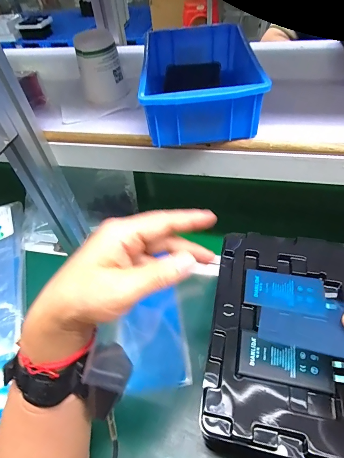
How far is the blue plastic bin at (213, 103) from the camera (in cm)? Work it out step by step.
Edges: (138, 85), (271, 85)
True span ≈ 16.7 cm
Span in the image = 271 - 138 = 133 px
Focal length ≈ 300 px
Distance from the camera = focal length * true span / span in the image = 300 * 16.7 / 133 = 37.7 cm
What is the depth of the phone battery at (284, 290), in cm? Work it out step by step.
Edges: (244, 287), (326, 299)
True span ≈ 9.0 cm
Span in the image = sqrt((326 - 244)^2 + (299 - 287)^2) = 83 px
Distance from the camera = focal length * true span / span in the image = 300 * 9.0 / 83 = 32.5 cm
